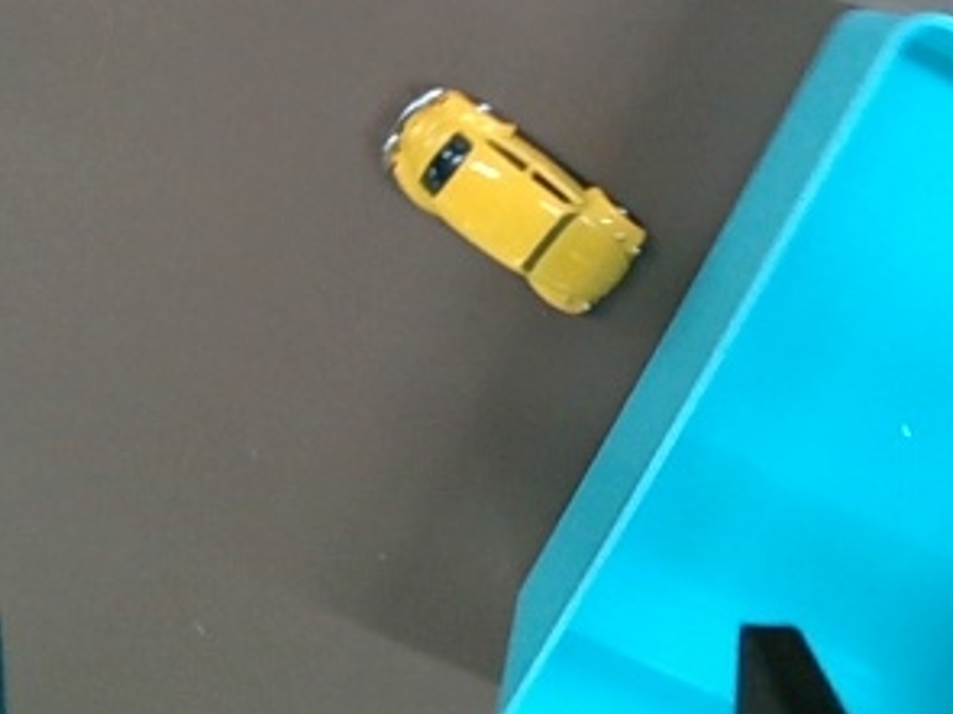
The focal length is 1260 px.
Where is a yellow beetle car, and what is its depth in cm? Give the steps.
Pixel: (460, 159)
Endpoints: (400, 116), (620, 280)
Size in the image = √((620 - 400)² + (280 - 116)²) = 274 px
Physical size ≈ 10.7 cm
Distance from the camera = focal length · physical size / size in the image = 1260 · 10.7 / 274 = 49.2 cm
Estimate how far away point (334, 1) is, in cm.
48.8
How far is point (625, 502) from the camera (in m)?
0.421
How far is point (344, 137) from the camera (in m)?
0.502
